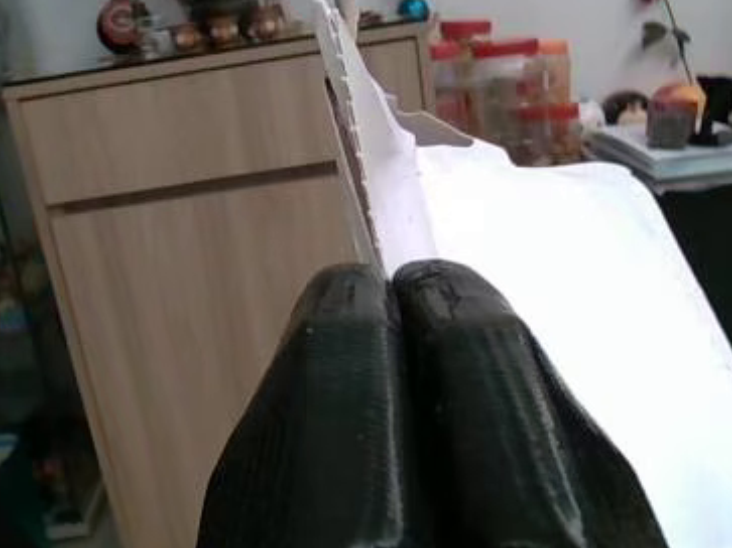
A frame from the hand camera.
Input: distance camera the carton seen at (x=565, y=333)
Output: 0.161 metres.
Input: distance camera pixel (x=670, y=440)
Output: 0.144 metres.
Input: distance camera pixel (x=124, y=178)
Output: 1.109 metres.
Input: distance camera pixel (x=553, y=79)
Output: 1.479 metres.
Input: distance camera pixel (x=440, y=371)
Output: 0.073 metres.
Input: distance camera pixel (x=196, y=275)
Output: 1.165 metres.
